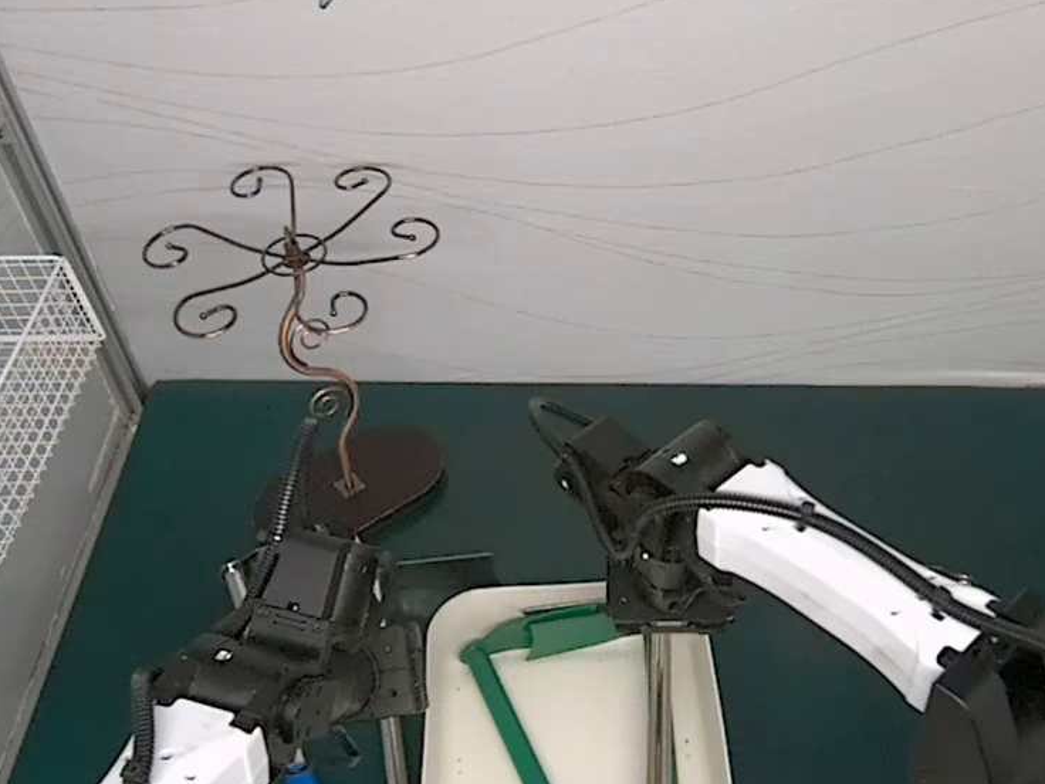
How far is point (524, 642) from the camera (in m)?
0.99
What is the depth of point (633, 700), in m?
0.97
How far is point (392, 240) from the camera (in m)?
0.90
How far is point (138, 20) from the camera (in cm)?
91.6
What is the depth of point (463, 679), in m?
0.99
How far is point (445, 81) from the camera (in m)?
0.97
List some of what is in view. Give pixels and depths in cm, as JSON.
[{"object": "brown metal hook stand", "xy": [330, 489], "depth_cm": 111.9}]
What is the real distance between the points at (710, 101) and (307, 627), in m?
0.65
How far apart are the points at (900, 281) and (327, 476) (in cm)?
66.9
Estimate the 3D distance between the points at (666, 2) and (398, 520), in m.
0.57
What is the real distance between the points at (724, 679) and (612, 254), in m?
0.50
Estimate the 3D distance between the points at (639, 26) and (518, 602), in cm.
53.5
